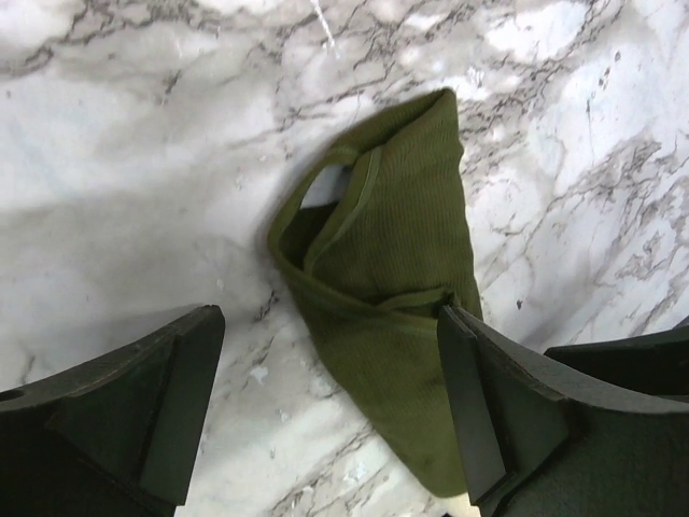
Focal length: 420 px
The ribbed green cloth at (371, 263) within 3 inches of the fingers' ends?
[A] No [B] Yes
B
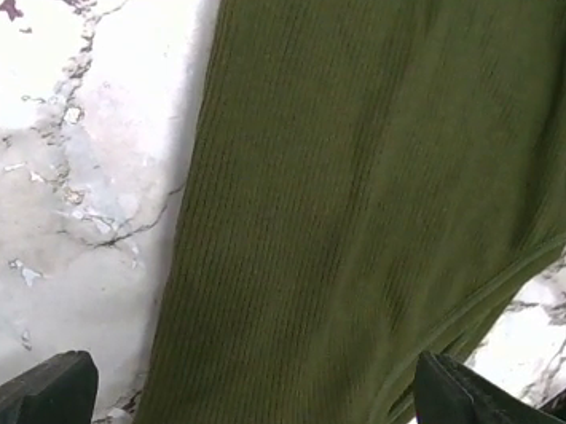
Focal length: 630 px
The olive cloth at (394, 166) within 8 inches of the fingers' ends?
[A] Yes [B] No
A
